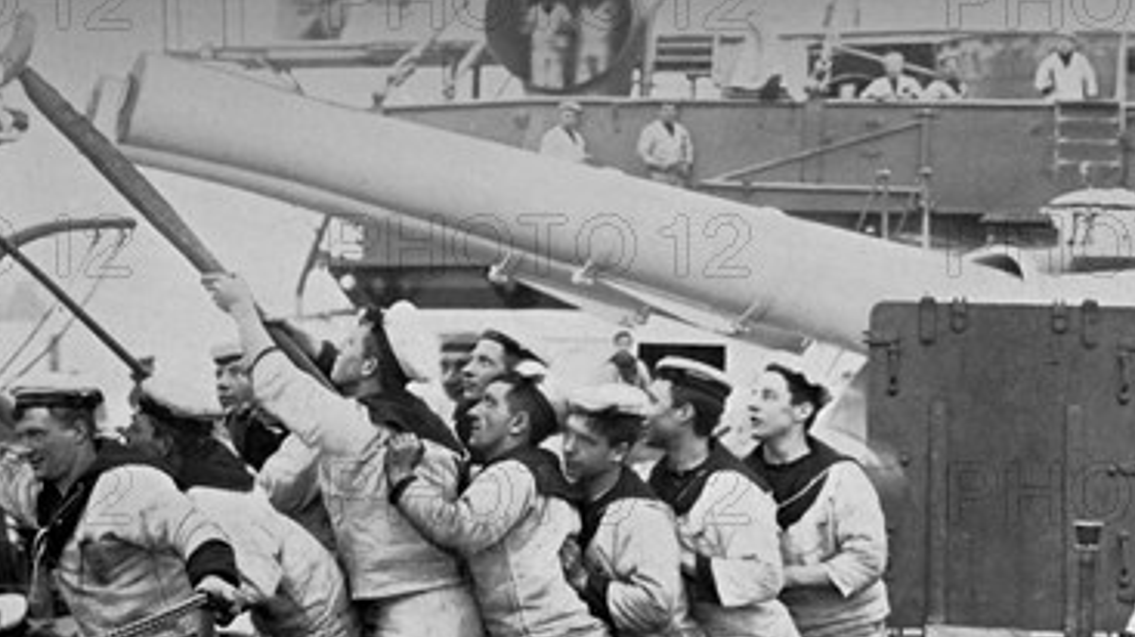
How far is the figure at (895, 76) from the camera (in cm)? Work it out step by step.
Opposite edges: (861, 91), (923, 91)
Actual span ≈ 34.4 cm
Span in the image = 923 - 861 = 62 px
Focal length ≈ 2040 px
Depth = focal length · actual span / span in the image = 2040 · 34.4 / 62 = 1131.9 cm
